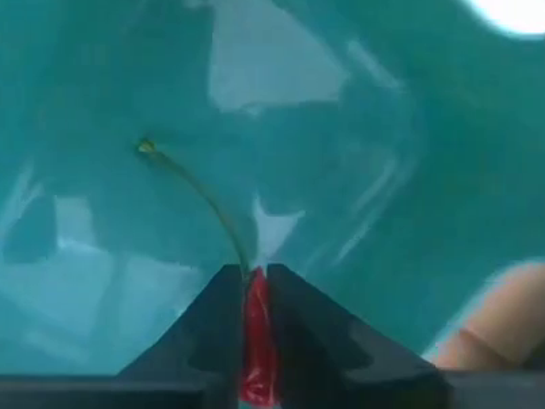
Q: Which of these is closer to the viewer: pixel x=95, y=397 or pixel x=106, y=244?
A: pixel x=95, y=397
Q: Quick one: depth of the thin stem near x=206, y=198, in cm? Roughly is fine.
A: 13
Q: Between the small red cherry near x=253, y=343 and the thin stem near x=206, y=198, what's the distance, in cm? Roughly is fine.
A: 5
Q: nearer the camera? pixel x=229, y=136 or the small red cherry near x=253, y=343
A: small red cherry near x=253, y=343
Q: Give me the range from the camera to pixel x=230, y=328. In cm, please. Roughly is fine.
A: 7
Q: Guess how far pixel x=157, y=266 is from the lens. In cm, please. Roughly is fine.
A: 13
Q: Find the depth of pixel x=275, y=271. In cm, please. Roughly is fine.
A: 10
